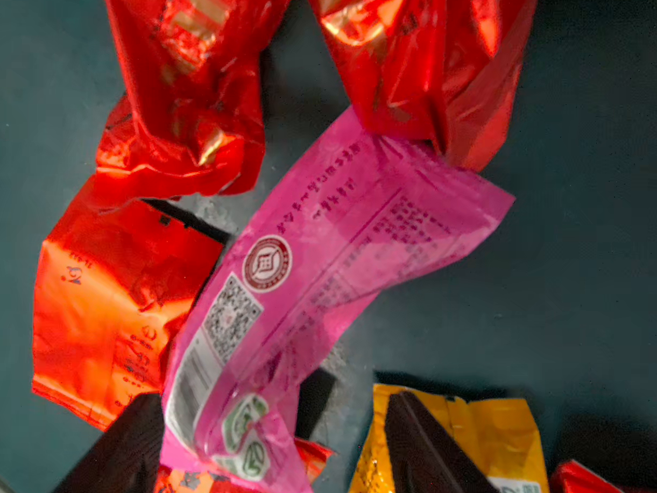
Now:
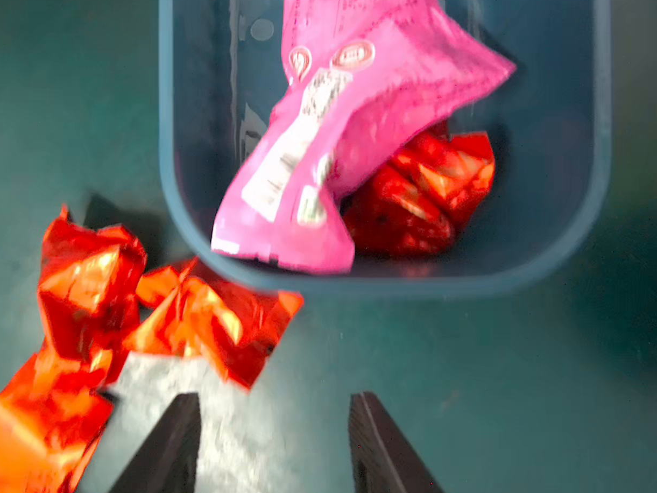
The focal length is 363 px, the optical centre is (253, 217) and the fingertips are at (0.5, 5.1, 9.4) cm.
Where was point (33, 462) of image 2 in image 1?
[120, 321]
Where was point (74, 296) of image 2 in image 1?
[171, 22]
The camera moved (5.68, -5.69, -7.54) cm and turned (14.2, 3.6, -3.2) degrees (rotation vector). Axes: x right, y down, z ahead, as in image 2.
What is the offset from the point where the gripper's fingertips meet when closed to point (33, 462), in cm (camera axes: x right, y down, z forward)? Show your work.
In image 1: (120, 321)
Lens distortion: small, but non-square pixels can throw off triangulation
Depth ≈ 18.7 cm
Right of the camera ≈ -11.4 cm
Down from the camera ≈ 11.8 cm
Offset = (right, down, depth) - fingertips = (-11.4, 11.8, 18.7) - (0.5, 5.1, 9.4) = (-11.9, 6.7, 9.3) cm
Between the fingers? no
